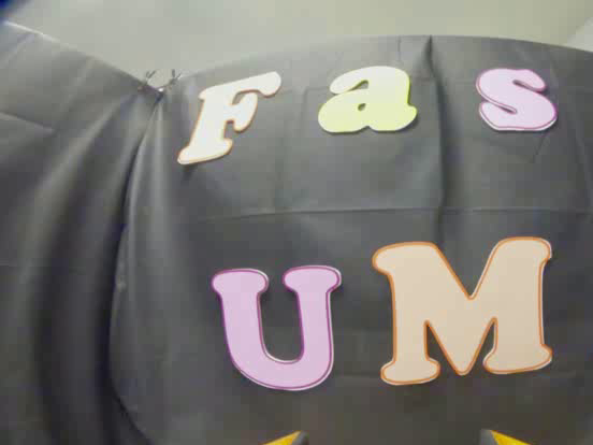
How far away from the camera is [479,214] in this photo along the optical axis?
2.074 feet

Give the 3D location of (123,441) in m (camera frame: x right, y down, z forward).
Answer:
(-0.558, 0.621, 0.722)

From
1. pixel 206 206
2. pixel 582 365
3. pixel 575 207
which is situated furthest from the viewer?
pixel 206 206

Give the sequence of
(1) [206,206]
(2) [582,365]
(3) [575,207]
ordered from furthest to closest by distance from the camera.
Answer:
1. (1) [206,206]
2. (3) [575,207]
3. (2) [582,365]

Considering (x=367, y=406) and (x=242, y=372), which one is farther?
(x=242, y=372)

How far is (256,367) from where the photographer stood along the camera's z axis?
26.73 inches

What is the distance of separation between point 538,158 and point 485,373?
54.8 cm

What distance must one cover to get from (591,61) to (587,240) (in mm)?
686

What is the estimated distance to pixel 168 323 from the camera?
30.59 inches

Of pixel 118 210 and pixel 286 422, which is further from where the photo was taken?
pixel 118 210

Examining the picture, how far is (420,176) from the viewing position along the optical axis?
694mm

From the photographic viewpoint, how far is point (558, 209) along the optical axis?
586 millimetres

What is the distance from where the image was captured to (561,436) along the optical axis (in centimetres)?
44.1

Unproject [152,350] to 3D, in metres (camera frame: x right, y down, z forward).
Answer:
(-0.380, 0.326, 0.773)

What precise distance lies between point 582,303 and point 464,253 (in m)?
0.284

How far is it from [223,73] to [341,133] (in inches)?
19.77

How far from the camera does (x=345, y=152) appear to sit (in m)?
0.772

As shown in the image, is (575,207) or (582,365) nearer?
(582,365)

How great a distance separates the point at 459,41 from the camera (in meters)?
0.802

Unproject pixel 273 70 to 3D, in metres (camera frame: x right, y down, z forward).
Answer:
(-0.101, -0.510, 0.945)

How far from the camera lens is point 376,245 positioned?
673mm

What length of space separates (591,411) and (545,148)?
0.692 m

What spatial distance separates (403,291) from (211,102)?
2.635ft
